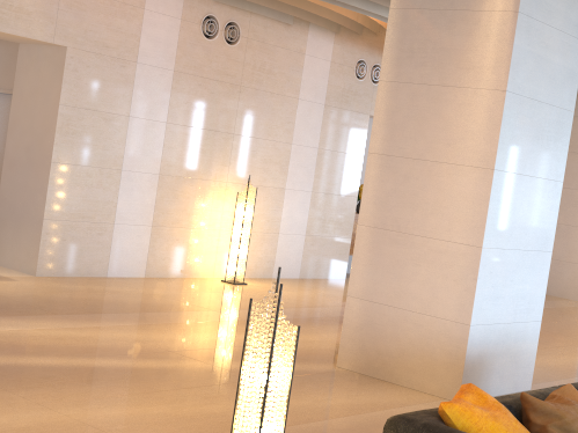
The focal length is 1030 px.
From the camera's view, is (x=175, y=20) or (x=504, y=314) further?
(x=175, y=20)

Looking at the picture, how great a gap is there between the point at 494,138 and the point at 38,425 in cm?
409

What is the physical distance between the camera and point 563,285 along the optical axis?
18.1 meters

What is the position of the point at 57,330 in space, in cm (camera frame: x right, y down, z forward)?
(-195, 96, 883)

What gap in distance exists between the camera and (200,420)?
655 cm

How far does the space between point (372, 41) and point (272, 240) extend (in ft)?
11.7

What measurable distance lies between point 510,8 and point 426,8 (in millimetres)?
789

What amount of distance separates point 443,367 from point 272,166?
671cm

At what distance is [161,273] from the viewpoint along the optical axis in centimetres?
1319

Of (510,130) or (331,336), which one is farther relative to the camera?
(331,336)

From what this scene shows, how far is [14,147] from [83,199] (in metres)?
1.01

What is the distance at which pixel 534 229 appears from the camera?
8.67m

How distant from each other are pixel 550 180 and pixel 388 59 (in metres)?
1.75

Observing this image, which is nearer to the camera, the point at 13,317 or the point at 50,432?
the point at 50,432

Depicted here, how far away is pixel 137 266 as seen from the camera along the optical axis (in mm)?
12858

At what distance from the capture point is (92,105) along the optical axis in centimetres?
1199

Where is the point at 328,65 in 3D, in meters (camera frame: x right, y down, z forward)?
(0.58, -2.22, 15.07)

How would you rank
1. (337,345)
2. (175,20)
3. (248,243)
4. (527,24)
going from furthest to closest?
(248,243) → (175,20) → (337,345) → (527,24)

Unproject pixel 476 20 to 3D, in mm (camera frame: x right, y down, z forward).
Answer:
(1511, -1581, 8182)

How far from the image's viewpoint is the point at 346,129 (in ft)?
51.2

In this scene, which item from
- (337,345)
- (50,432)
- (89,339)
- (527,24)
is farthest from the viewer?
(337,345)

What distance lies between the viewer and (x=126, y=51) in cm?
1225

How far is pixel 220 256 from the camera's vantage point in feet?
45.7
